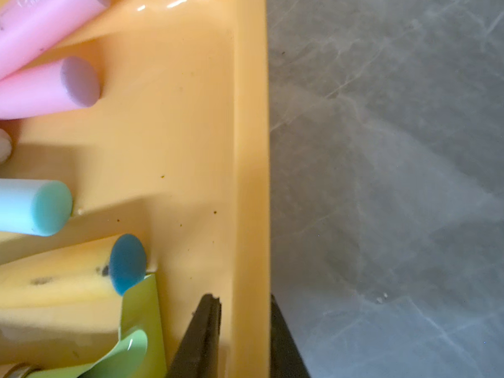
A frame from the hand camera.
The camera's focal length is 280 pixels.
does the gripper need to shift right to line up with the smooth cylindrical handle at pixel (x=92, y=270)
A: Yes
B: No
B
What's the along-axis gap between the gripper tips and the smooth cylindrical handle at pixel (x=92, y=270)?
18 mm
